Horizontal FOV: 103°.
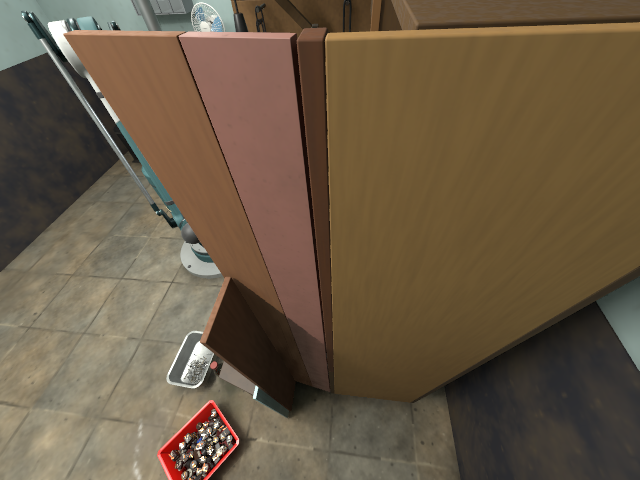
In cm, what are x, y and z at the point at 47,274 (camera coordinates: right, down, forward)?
(-206.5, 26.1, 191.7)

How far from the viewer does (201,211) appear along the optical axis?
0.378m

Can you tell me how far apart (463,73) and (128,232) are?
8.627 ft

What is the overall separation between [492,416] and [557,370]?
1.297ft

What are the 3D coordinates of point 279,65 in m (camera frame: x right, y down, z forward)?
(-0.031, -0.134, 0.194)

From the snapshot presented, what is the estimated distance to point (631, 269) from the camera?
12.65 inches

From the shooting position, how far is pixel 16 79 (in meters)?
1.984

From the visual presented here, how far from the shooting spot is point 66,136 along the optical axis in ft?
7.715

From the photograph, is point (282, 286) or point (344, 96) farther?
point (282, 286)

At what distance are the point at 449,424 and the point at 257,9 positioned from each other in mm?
1913

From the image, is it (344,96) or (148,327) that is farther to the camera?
(148,327)

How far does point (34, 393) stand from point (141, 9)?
6.609ft

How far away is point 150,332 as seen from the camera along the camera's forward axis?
159.2cm

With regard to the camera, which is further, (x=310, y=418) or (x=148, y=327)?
(x=148, y=327)

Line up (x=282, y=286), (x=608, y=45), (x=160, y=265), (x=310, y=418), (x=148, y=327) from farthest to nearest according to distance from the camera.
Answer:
(x=160, y=265) → (x=148, y=327) → (x=310, y=418) → (x=282, y=286) → (x=608, y=45)

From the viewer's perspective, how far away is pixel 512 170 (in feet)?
0.767

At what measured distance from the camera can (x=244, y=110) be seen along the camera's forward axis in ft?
0.759

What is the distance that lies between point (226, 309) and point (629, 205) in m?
0.587

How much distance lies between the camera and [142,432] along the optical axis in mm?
1268

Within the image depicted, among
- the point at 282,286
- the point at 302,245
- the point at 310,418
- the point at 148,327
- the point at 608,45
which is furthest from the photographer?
the point at 148,327

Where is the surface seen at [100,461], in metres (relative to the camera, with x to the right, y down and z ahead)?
(-1.045, 1.054, 1.204)

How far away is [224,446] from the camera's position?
1.185m

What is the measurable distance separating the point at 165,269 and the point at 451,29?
7.071ft
